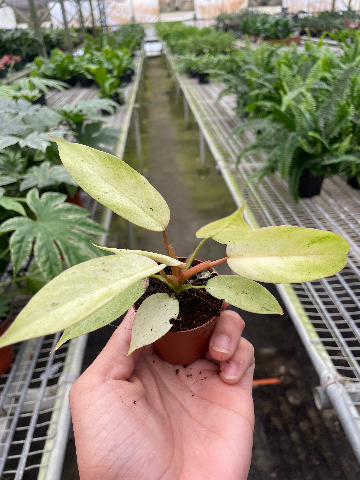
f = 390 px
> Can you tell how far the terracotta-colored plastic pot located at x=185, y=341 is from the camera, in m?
0.276 m.
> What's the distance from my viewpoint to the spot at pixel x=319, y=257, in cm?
21.9 cm.
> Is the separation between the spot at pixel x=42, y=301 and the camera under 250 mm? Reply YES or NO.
YES.
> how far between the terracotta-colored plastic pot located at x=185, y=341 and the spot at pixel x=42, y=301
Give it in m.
0.126 m.
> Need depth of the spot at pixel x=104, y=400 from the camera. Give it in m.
0.258 m.
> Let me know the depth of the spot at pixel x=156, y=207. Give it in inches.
9.7 in.
